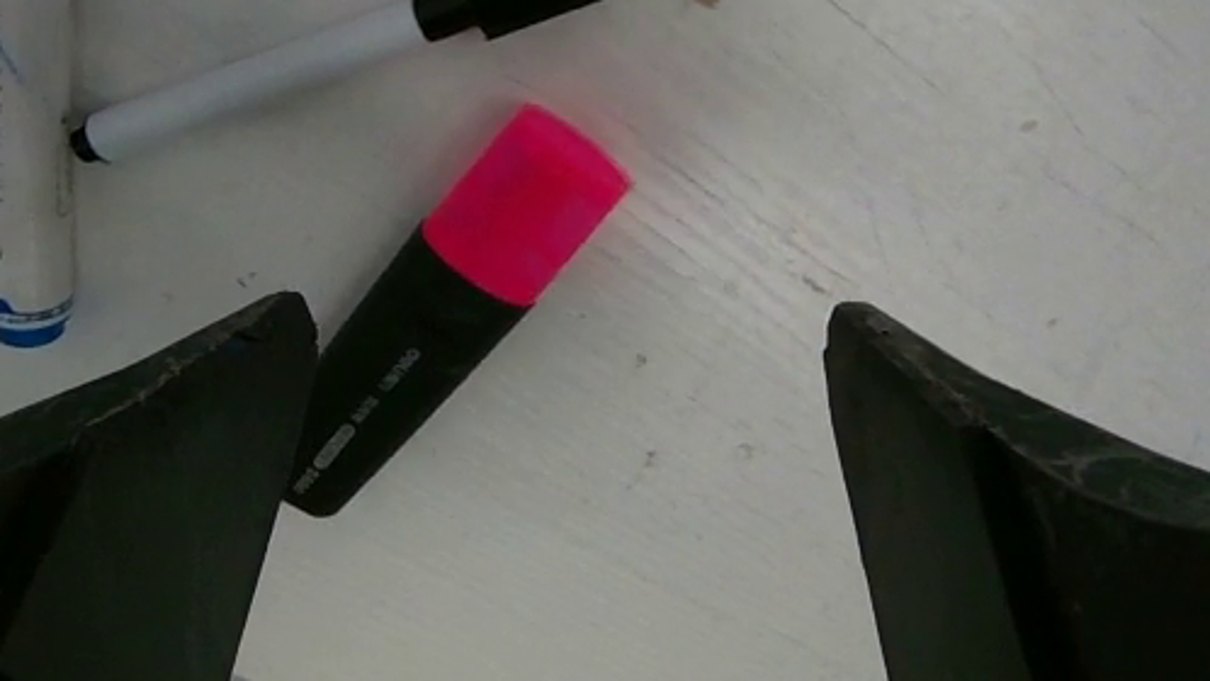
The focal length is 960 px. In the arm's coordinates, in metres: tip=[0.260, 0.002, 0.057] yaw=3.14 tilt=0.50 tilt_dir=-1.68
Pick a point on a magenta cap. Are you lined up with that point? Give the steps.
Magenta cap: pixel (516, 217)
Spot straight below the gripper: (562, 235)
Error right in the picture ≈ -0.008 m
Error up in the picture ≈ 0.004 m
Picture right, in the arm's axes = (cos(yaw), sin(yaw)) = (cos(3.14), sin(3.14)) = (-1.000, 0.002)
Picture up, in the arm's axes = (-sin(yaw), cos(yaw)) = (-0.002, -1.000)
Move = error right × picture right + error up × picture up = -0.008 × (-1.000, 0.002) + 0.004 × (-0.002, -1.000) = (0.008, -0.004) m
Goal = tip + move = (0.260, 0.002) + (0.008, -0.004) = (0.268, -0.002) m
Length of the move = √(0.008² + (-0.004)²) = 0.009 m
Lined up (within 0.02 m)? 0.009 < 0.02, so yes
